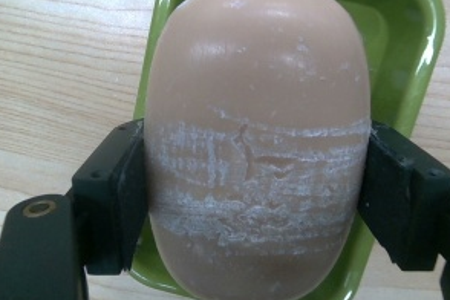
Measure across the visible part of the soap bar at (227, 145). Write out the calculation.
True size: about 5.3 cm
Edge pixels: (146, 145), (366, 145)
Apparent size = 366 - 146 = 220 px
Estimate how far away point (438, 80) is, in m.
0.14
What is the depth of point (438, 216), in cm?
6.9
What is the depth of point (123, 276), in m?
0.16
